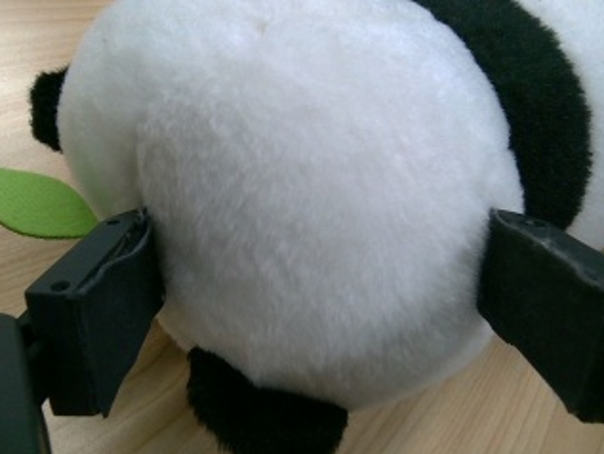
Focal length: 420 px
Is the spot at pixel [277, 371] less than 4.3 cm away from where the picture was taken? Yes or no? No.
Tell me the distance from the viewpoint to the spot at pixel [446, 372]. Roughly 9.3 cm.
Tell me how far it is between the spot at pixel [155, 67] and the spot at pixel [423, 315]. Roughly 7.5 cm.
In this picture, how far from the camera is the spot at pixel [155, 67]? Roughly 8.3 cm.
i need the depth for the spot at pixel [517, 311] Roughly 8.3 cm.
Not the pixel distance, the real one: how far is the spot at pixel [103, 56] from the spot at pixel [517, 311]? Roughly 10.1 cm.
